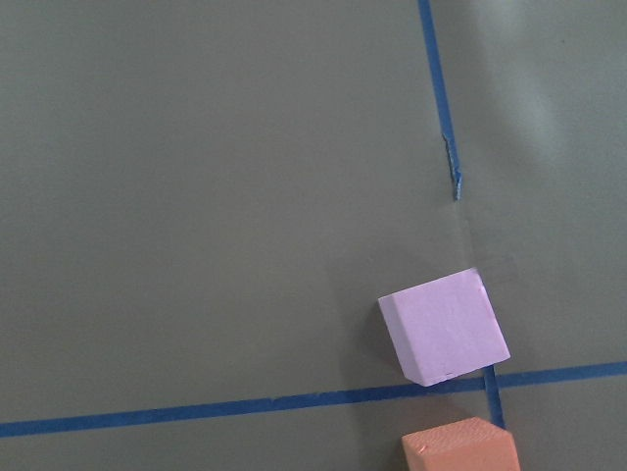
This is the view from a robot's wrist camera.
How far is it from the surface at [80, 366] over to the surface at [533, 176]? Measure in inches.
My estimate is 15.4 inches.

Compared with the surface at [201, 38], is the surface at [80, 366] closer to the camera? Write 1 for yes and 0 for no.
1

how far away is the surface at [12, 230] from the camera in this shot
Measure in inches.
The surface at [12, 230] sits about 14.2 inches away.

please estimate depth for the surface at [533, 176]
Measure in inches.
It's about 15.1 inches away.

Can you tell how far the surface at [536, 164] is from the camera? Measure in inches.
I'd estimate 15.2 inches.

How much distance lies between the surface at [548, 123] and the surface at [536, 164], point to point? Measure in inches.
About 1.6 inches.

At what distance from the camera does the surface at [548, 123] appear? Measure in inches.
It's 15.5 inches away.

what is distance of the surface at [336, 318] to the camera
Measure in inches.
The camera is 14.0 inches from the surface at [336, 318].

